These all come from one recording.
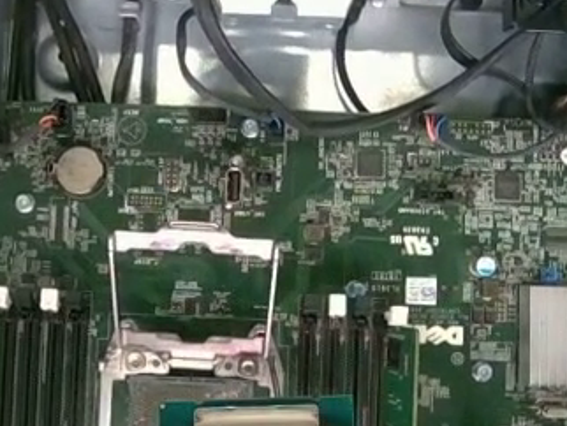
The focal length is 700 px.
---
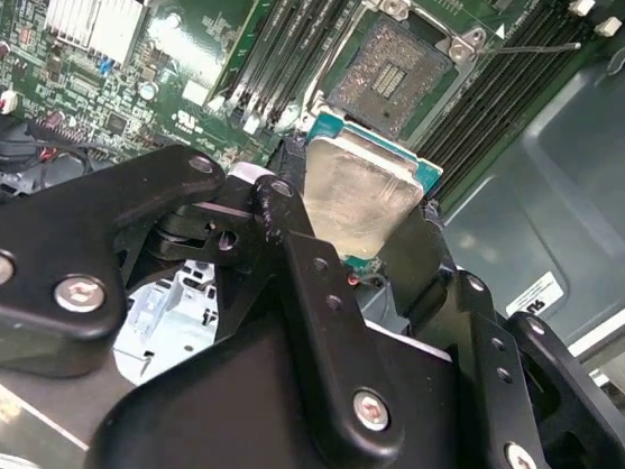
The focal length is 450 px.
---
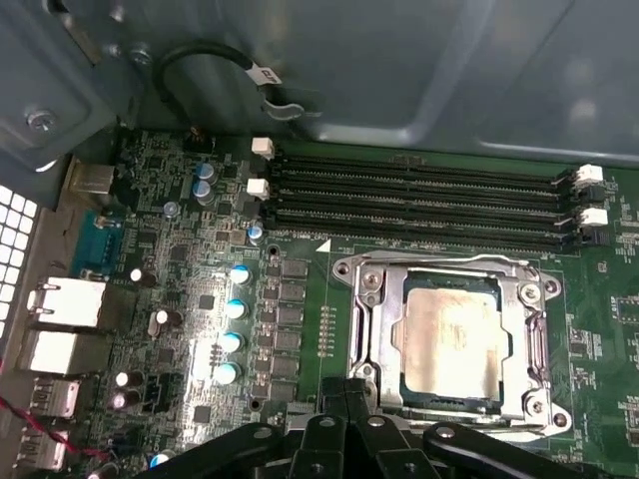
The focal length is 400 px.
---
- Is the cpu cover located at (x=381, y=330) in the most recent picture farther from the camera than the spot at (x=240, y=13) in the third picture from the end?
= No.
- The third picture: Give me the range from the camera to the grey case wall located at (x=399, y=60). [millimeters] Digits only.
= 144
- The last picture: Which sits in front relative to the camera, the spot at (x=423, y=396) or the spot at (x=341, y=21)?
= spot at (x=341, y=21)
